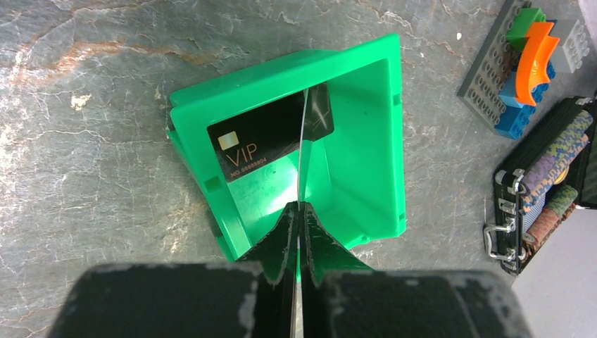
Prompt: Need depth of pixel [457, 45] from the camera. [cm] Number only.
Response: 30.5

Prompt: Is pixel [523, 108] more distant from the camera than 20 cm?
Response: Yes.

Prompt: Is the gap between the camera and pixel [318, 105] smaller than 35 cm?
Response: Yes.

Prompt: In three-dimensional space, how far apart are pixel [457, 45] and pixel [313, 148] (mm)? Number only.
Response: 192

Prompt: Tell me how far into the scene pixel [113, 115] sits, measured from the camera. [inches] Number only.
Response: 6.6

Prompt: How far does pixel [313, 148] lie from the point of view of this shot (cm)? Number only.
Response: 24.4

